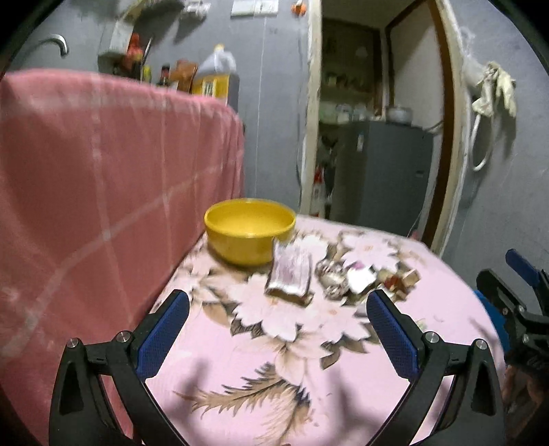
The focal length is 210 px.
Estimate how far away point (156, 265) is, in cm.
22.2
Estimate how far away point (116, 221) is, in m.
0.142
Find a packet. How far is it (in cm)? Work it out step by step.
Pixel: (290, 274)
Opposite edges: (286, 300), (298, 244)
Size in the image = sqrt((298 - 286)^2 + (300 - 244)^2) = 57 px
Physical size ≈ 7.0 cm
Distance from the camera = focal length * physical size / size in the image = 210 * 7.0 / 57 = 25.8 cm
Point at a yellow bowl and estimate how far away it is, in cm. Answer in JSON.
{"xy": [249, 235], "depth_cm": 25.6}
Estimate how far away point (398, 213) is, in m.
1.135
